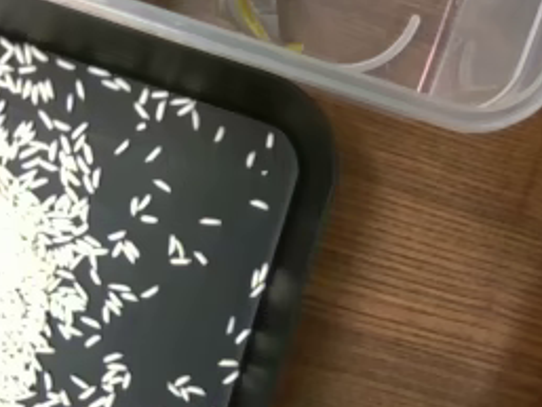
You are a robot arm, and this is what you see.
How far away from the viewer does the point at column 249, row 106 sit?
9.1 inches or so.

Relative to the camera, is the point at column 330, row 165 nearer than the point at column 129, row 11? Yes or no?
No.

Distance of the point at column 296, row 47 from the lens?
Approximately 9.2 inches.

Give the depth of the point at column 108, row 85 relative to the camera.
9.2 inches or so.

Tell me the distance from the viewpoint to the point at column 340, row 399.
Around 9.4 inches.

I want to know how far the point at column 389, row 376 is from the point at column 249, row 106.
It comes to 4.1 inches.

